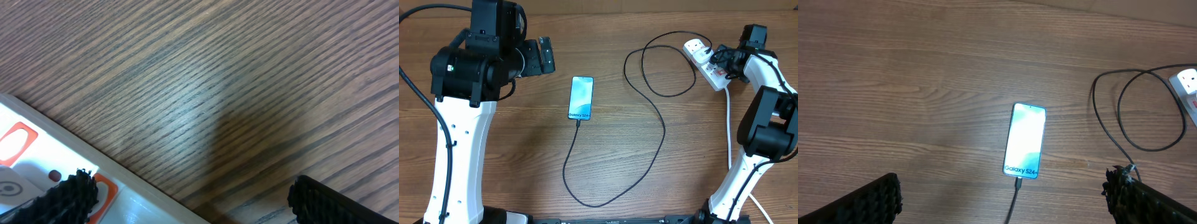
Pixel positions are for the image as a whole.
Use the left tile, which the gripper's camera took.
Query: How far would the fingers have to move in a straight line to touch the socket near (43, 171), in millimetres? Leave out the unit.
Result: 78
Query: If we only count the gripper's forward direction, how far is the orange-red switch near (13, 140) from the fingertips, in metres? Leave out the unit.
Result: 0.017
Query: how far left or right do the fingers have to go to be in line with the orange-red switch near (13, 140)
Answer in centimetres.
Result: left by 9.7
